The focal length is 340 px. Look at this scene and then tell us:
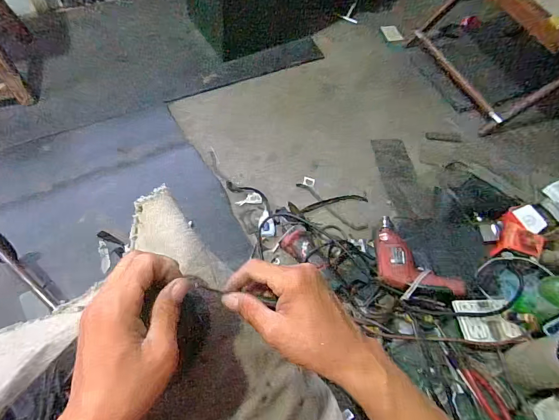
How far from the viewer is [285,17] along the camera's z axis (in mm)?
1150

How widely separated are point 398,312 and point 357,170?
1.466 ft

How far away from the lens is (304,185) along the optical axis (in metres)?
1.00

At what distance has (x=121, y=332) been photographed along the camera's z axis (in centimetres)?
23.3

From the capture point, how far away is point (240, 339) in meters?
0.36

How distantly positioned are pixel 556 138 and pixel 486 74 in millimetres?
253

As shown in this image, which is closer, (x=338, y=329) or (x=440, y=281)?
(x=338, y=329)

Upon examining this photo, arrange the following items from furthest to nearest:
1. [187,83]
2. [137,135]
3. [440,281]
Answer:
1. [187,83]
2. [137,135]
3. [440,281]

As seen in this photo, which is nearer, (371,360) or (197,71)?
(371,360)

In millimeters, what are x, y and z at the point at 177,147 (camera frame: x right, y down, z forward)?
(-295, -180, 968)

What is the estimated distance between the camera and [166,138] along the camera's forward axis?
0.97m

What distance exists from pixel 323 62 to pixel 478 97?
0.48 meters

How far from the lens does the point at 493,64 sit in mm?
1058

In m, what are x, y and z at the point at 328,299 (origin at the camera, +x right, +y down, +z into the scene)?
(0.043, 0.079, 0.314)

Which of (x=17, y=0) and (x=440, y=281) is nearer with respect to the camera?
(x=440, y=281)

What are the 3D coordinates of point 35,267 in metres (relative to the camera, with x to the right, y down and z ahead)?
(-0.557, 0.131, 0.732)

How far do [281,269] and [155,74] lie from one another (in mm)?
1005

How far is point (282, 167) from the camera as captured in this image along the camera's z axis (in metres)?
1.02

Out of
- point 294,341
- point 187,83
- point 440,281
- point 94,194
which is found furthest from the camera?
point 187,83

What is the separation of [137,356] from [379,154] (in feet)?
3.17

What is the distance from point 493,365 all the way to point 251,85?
38.40 inches

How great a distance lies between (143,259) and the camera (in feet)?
0.87

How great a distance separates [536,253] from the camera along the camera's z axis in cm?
83.4
